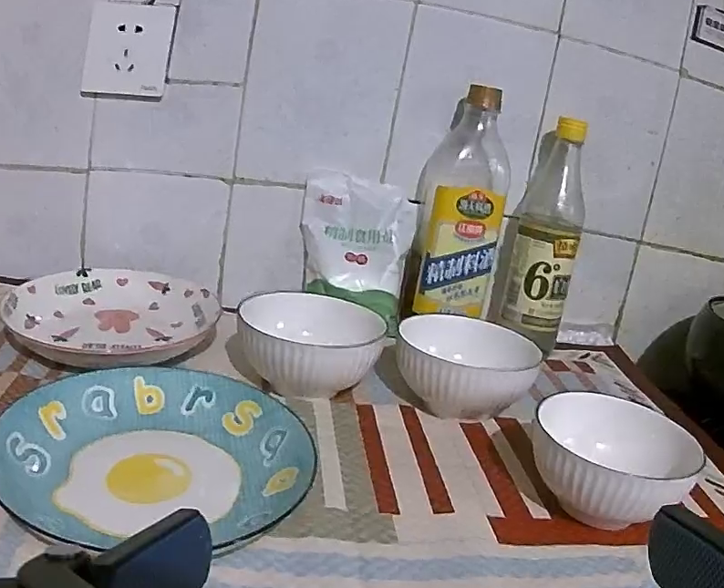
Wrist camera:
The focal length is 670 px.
Q: Determine the additional camera distance of the surface at (369, 35) over the surface at (336, 496).
A: Around 23.4 cm.
Q: Determine the additional camera distance of the surface at (698, 170) over the surface at (239, 469).
A: Around 30.8 cm.
Q: Determine the additional camera distance of the surface at (478, 388) over the surface at (199, 541).
A: Around 37.6 cm.
Q: Distance of the surface at (281, 122) from the lens?
A: Around 66.2 cm.
Q: Please give distance of the surface at (369, 35) from the surface at (336, 496).
A: Around 44.8 cm.
Q: How far is the surface at (281, 122) located from the surface at (239, 469)?
A: Around 37.6 cm.
